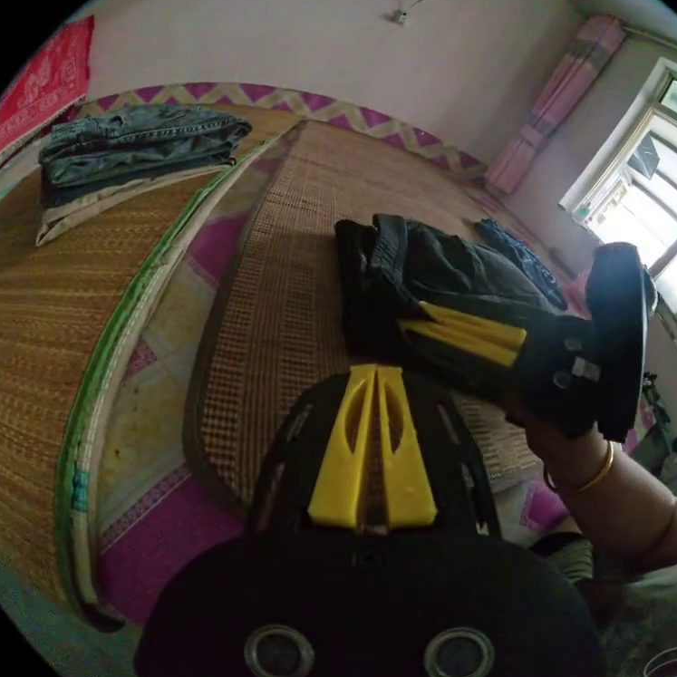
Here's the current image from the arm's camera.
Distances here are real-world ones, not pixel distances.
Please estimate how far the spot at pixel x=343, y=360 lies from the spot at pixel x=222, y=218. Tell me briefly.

Around 36cm.

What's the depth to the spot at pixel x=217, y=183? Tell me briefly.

About 47cm from the camera.

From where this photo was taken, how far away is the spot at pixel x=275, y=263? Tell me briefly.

Maybe 38cm.

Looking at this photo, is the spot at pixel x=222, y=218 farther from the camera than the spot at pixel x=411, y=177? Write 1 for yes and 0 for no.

0

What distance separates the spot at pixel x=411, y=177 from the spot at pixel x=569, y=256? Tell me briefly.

Approximately 131cm.

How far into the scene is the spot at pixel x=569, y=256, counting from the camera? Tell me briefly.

About 130cm from the camera.

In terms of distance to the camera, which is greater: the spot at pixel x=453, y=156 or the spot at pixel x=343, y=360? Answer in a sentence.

The spot at pixel x=453, y=156, it's more distant.

